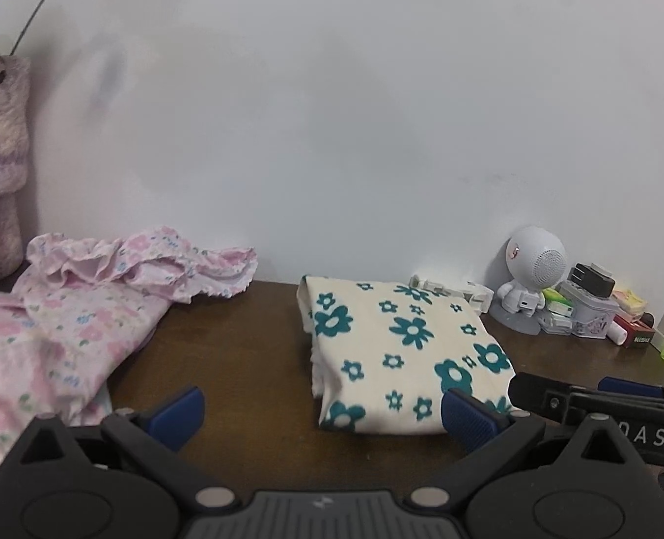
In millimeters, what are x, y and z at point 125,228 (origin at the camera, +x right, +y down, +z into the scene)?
(-231, -51, 360)

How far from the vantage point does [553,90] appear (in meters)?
0.368

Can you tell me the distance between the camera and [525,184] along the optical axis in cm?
41.7

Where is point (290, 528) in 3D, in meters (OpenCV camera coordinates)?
(-0.006, 0.041, 0.047)

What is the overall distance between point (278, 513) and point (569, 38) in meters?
0.569

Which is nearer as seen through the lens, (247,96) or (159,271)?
(159,271)

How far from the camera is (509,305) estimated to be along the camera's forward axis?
0.428m

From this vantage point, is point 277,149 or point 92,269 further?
point 277,149

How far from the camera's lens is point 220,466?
0.170 m

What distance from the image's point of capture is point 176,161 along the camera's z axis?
347 millimetres

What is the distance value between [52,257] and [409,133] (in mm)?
370

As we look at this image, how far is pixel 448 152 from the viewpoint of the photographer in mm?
389

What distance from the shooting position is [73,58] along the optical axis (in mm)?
273

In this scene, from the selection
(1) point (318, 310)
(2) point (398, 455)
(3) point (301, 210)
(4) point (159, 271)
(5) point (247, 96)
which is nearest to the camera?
(2) point (398, 455)

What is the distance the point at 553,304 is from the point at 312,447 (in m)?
0.393

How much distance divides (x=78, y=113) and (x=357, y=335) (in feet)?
1.226

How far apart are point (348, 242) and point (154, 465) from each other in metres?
0.363

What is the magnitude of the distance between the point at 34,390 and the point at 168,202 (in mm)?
283

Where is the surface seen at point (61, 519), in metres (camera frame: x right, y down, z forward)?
(-0.046, 0.041, 0.037)

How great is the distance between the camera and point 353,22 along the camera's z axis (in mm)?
317

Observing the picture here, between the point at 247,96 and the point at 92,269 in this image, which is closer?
the point at 92,269

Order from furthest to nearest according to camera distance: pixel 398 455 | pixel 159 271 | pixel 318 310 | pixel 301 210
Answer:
pixel 301 210
pixel 159 271
pixel 318 310
pixel 398 455

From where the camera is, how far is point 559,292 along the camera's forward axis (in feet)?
1.581
